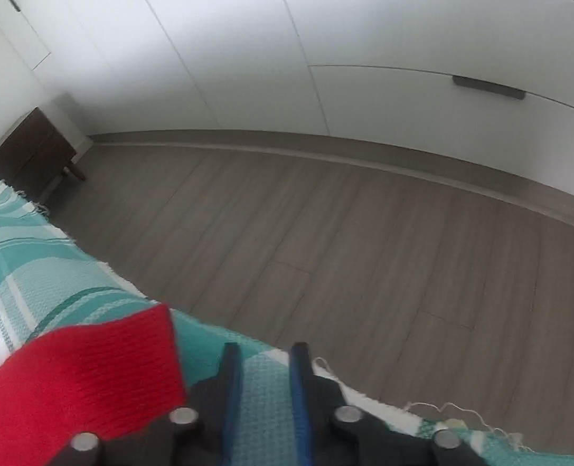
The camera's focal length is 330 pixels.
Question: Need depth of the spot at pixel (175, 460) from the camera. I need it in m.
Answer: It's about 0.05 m away.

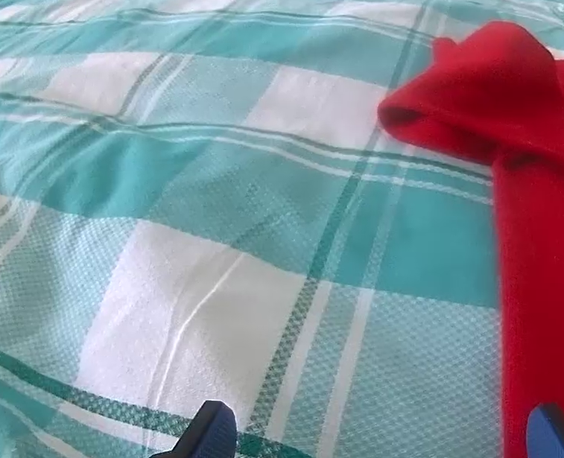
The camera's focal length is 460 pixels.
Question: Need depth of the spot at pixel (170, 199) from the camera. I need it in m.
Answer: It's about 0.21 m away.

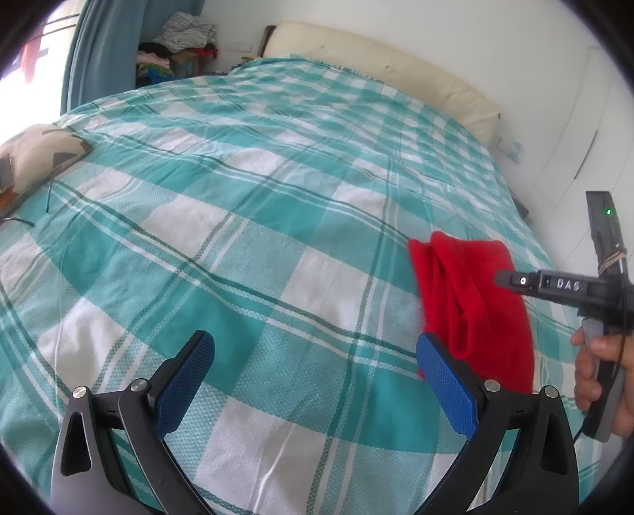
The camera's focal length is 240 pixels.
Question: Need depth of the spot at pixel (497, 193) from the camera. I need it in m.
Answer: It's about 0.80 m away.

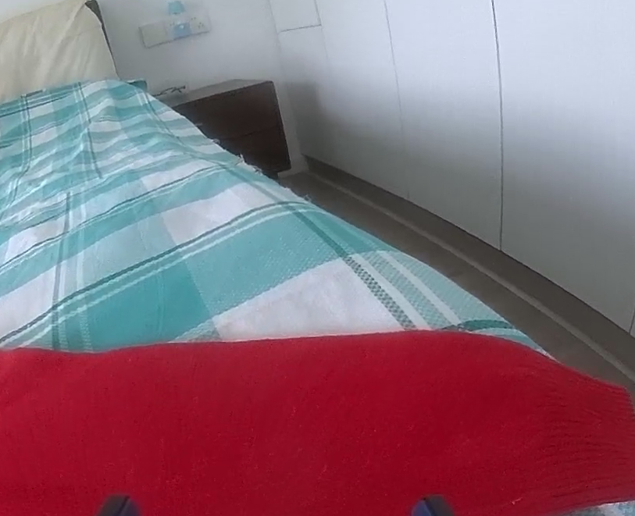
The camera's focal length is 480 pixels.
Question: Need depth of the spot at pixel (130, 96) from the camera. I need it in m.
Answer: It's about 1.21 m away.

